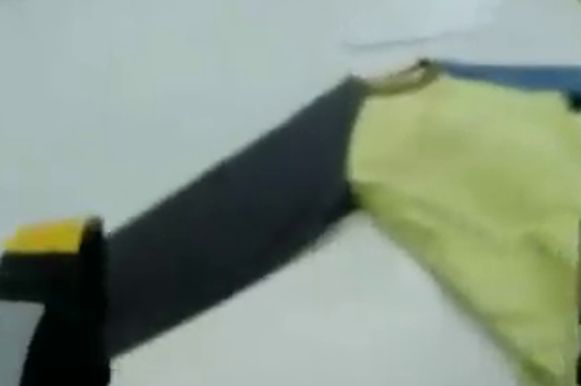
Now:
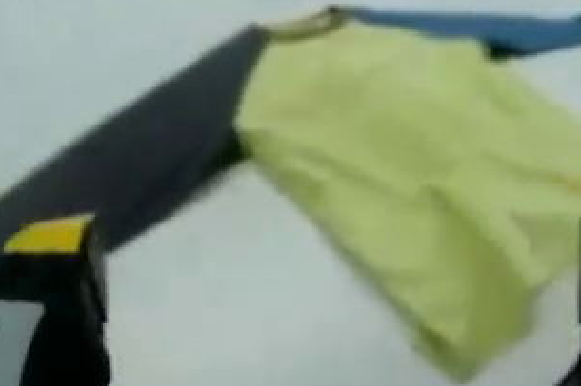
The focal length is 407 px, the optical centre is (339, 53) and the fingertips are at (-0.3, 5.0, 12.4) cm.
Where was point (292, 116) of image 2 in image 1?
[399, 168]
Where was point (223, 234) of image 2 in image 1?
[342, 280]
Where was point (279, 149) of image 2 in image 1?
[392, 200]
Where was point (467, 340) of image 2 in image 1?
[564, 371]
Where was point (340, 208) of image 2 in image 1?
[450, 255]
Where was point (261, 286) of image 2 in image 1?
[380, 327]
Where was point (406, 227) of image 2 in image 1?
[512, 271]
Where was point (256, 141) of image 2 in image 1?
[369, 192]
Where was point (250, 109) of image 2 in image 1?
[359, 161]
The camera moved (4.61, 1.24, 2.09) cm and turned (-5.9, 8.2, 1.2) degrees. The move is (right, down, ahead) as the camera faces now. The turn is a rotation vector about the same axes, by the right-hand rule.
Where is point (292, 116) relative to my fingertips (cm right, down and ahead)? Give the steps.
In image 1: (399, 168)
Lens distortion: too large to triangulate
Estimated depth: about 34.4 cm
Right of the camera = (x - centre x) * depth / focal length = (292 - 339) * 34.4 / 407 = -4.0 cm
Down from the camera = (y - centre y) * depth / focal length = (116 - 53) * 34.4 / 407 = 5.3 cm
Offset = (right, down, depth) - fingertips = (-4.0, 5.3, 34.4) - (-0.3, 5.0, 12.4) = (-3.7, 0.3, 22.0) cm
Between the fingers? no
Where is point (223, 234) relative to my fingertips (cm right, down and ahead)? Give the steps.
In image 1: (342, 280)
Lens distortion: too large to triangulate
Estimated depth: about 24.9 cm
Right of the camera: about -7.8 cm
Down from the camera: about 12.3 cm
Offset = (right, down, depth) - fingertips = (-7.8, 12.3, 24.9) - (-0.3, 5.0, 12.4) = (-7.5, 7.3, 12.5) cm
Between the fingers? no
